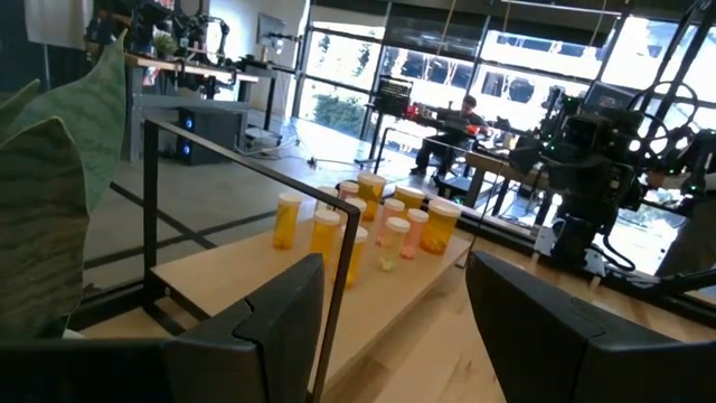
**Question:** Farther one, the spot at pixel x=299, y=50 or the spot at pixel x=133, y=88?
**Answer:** spot at pixel x=299, y=50

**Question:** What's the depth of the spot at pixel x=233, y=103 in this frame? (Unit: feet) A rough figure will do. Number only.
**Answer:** 12

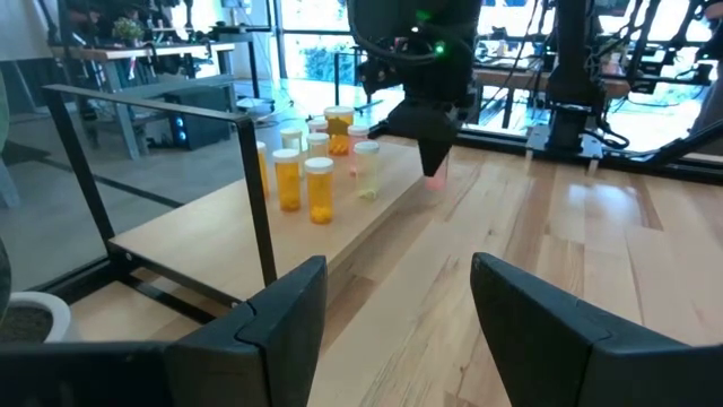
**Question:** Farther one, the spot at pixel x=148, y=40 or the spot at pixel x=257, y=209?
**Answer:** spot at pixel x=148, y=40

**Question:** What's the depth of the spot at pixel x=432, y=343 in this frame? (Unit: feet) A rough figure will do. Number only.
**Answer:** 1

